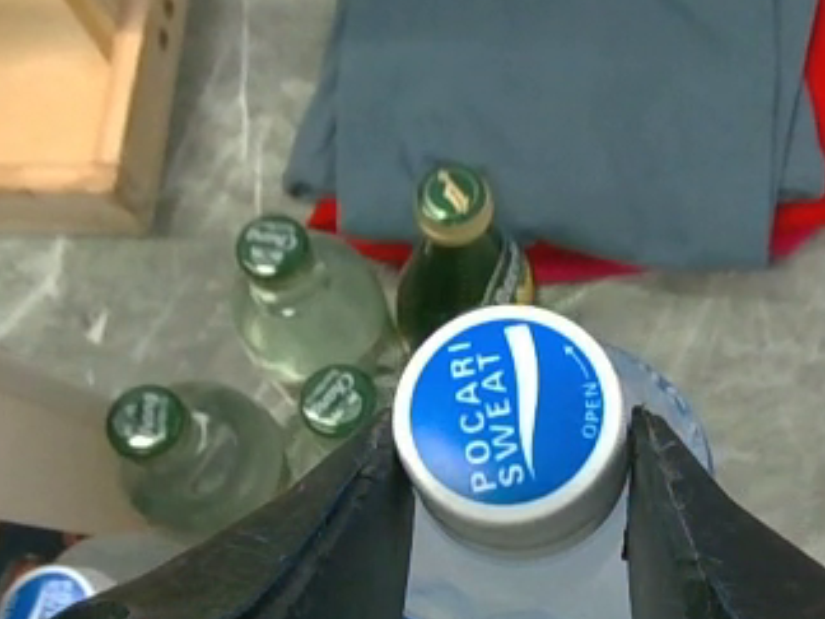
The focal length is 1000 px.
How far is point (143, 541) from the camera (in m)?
0.373
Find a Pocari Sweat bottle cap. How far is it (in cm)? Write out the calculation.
Pixel: (510, 406)
Edges: (510, 306), (510, 551)
Span in pixels = 551 - 306 = 245 px
Physical span: about 3.2 cm
Depth = focal length * physical span / span in pixels = 1000 * 3.2 / 245 = 13.1 cm
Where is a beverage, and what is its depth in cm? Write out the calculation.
Pixel: (311, 304)
Edges: (235, 311), (373, 273)
Span in pixels = sqrt((373 - 235)^2 + (311 - 273)^2) = 143 px
Physical span: about 5.9 cm
Depth = focal length * physical span / span in pixels = 1000 * 5.9 / 143 = 41.3 cm
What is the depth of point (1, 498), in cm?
34.6
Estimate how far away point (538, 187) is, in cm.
50.8
